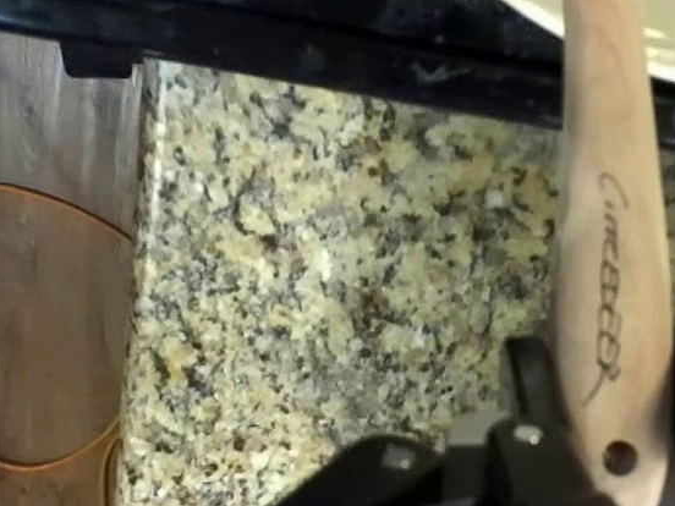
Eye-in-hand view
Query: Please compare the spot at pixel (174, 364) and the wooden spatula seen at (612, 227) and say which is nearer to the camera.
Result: wooden spatula seen at (612, 227)
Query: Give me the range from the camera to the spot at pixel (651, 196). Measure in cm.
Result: 16.0
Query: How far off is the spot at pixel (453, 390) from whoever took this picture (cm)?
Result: 40.5
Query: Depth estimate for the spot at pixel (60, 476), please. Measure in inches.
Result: 56.0
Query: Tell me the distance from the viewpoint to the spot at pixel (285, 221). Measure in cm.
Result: 38.6
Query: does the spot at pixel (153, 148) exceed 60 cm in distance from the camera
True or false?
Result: false
